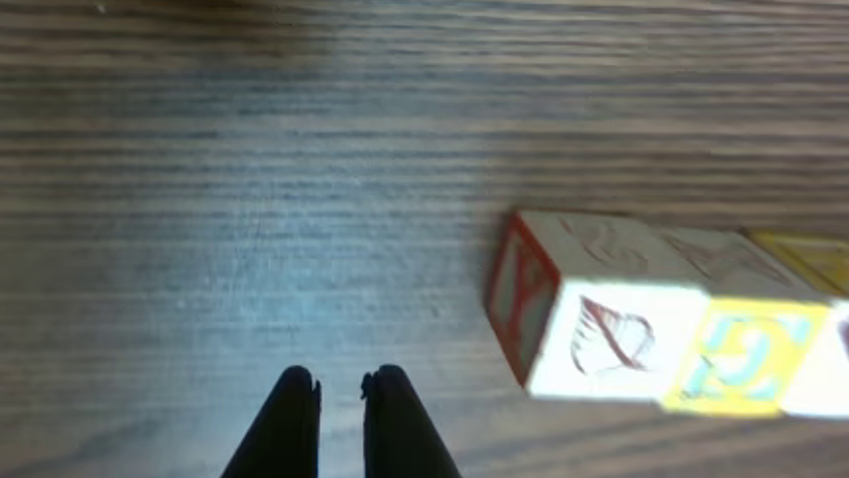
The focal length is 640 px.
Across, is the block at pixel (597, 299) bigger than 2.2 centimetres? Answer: yes
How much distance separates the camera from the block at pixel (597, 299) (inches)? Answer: roughly 4.8 inches
